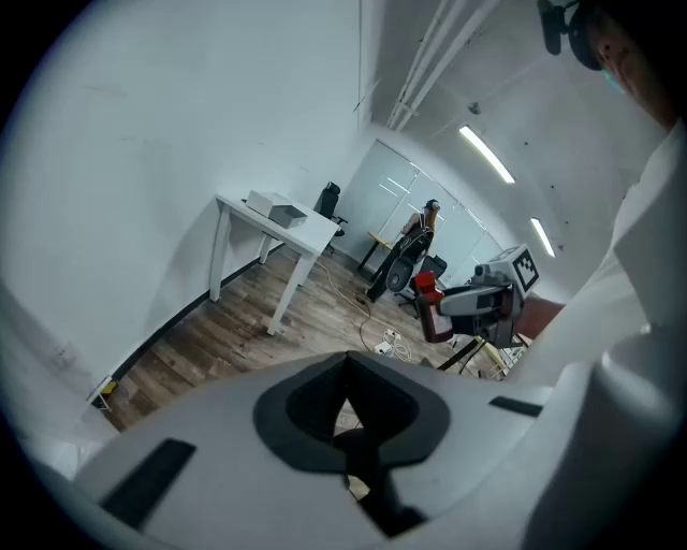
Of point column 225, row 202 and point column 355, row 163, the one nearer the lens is point column 225, row 202.
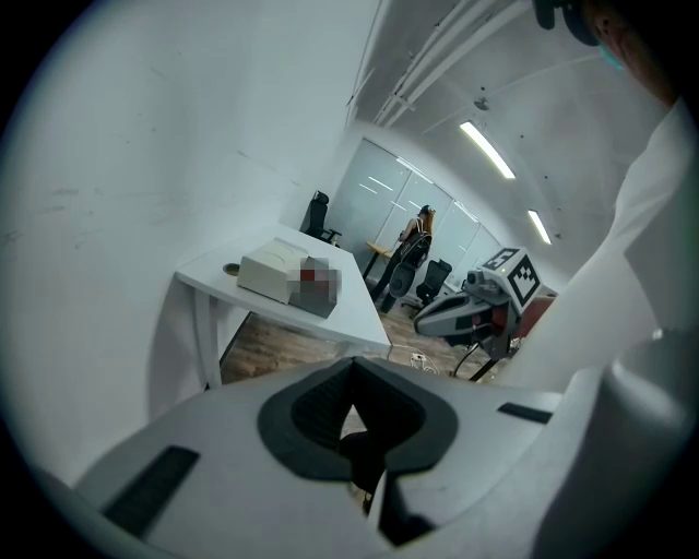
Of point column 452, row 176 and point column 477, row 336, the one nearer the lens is point column 477, row 336.
